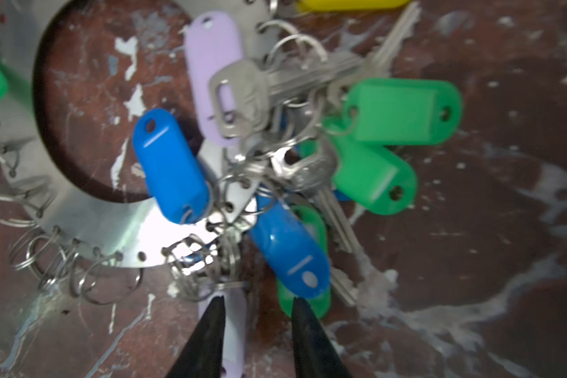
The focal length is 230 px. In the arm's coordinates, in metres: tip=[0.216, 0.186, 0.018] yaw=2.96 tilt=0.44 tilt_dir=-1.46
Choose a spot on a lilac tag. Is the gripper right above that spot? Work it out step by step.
Lilac tag: at (234, 327)
Spot straight below the gripper: (256, 292)
Offset right in the picture ≈ -0.009 m
Offset up in the picture ≈ -0.012 m
Picture right, in the arm's axes = (cos(yaw), sin(yaw)) = (cos(2.96), sin(2.96)) = (-0.984, 0.181)
Picture up, in the arm's axes = (-sin(yaw), cos(yaw)) = (-0.181, -0.984)
Move = offset right × picture right + offset up × picture up = -0.009 × (-0.984, 0.181) + (-0.012) × (-0.181, -0.984) = (0.011, 0.010) m
Goal = tip + move = (0.216, 0.186) + (0.011, 0.010) = (0.227, 0.196) m
Distance to move = √(0.011² + 0.010²) = 0.015 m
Lined up (within 0.02 m)? 0.015 < 0.02, so yes
